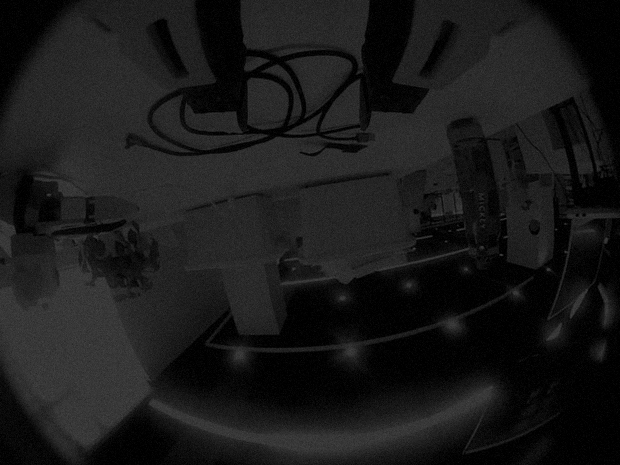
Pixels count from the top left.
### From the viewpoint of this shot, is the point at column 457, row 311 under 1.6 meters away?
No

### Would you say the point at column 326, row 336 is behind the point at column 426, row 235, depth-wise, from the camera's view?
No

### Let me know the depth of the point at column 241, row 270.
Roughly 2.96 meters from the viewpoint.

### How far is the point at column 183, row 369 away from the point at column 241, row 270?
Looks like 1.95 meters.

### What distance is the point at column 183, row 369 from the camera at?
The depth is 2.18 meters.

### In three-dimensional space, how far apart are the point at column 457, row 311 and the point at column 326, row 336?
Looks like 2.47 meters.

